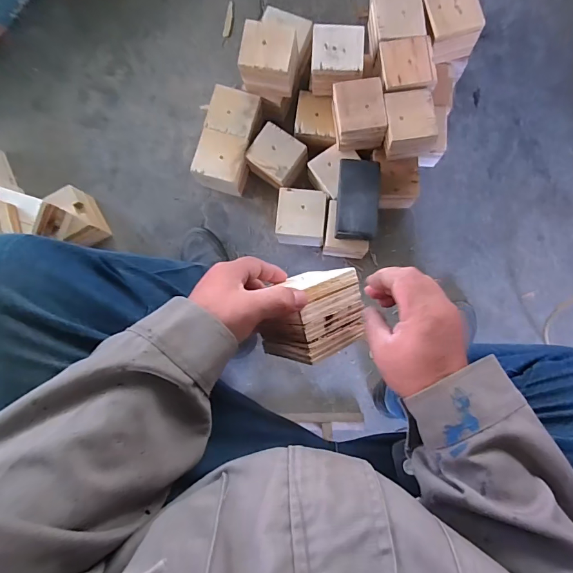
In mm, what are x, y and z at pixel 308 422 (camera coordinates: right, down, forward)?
(45, 268, 744)

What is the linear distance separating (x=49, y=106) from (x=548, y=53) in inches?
44.17

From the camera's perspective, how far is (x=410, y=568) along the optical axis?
0.202m

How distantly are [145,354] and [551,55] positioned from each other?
103.5 centimetres

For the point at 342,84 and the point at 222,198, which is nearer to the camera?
the point at 342,84

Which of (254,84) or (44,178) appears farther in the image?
(44,178)

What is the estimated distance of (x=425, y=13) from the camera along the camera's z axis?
0.702m

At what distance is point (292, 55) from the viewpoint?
2.434ft

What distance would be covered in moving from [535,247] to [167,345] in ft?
2.583

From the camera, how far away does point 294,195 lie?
75.5 centimetres

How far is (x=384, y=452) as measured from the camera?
388mm

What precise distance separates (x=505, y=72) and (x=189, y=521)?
3.333ft

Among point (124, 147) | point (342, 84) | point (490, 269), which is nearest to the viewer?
point (342, 84)

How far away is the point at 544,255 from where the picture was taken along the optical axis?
77.2 cm

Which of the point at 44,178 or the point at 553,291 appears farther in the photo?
the point at 44,178

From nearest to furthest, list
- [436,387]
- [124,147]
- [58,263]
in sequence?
[436,387] < [58,263] < [124,147]

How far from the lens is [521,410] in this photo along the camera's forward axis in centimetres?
30.4

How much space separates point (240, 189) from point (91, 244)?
12.75 inches

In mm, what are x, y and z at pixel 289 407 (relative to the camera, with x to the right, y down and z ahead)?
(7, 253, 795)

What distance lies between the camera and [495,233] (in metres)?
0.800

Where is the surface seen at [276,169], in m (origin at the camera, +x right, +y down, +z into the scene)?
(-0.016, -0.228, 0.772)

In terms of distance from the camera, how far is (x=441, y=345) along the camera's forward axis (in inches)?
11.97

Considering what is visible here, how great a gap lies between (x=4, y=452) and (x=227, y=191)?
2.107 ft
